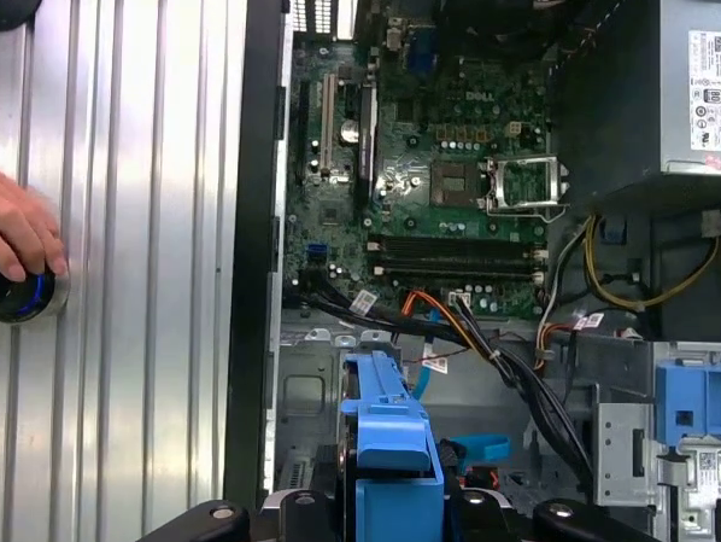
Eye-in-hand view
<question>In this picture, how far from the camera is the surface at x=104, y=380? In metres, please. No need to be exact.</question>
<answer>I'd estimate 0.42 m.</answer>
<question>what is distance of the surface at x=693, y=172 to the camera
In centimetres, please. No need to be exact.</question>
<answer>It's roughly 30 cm from the lens.</answer>
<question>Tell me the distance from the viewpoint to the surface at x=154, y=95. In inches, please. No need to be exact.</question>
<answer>Maybe 17 in.</answer>
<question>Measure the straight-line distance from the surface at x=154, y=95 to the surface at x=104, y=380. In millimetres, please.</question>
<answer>I get 265 mm.</answer>
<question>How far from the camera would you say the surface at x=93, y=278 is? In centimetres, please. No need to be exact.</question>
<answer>It's 43 cm away.</answer>
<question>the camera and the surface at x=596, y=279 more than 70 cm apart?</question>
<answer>Nope</answer>
